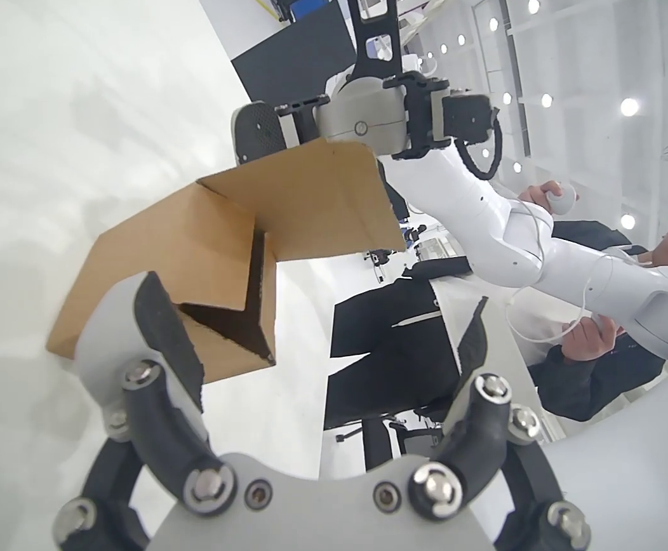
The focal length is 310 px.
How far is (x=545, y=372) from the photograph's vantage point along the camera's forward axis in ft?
2.195

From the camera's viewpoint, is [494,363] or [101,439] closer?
[494,363]

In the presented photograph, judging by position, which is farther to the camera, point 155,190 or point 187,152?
point 187,152

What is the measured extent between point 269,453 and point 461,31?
7918mm

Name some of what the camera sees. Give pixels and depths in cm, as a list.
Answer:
- cardboard [180,262]: 13.0 cm

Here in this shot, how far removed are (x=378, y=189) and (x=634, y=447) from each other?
421mm

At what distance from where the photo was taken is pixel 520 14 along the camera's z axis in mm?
4856

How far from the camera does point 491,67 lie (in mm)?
5602

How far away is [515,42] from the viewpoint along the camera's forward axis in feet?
16.845

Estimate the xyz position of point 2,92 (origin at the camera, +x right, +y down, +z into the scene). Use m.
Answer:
(-0.188, -0.105, 0.150)

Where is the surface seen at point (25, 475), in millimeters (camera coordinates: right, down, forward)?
(-132, 85, 111)

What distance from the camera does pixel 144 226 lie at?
0.519 ft

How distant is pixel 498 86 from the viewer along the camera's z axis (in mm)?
5620

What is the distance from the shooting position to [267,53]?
95.4 centimetres

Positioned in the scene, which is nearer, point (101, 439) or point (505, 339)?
point (505, 339)

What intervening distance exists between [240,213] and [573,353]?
73.9 cm

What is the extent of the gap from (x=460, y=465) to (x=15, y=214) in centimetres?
21.9

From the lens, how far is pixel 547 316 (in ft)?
2.265
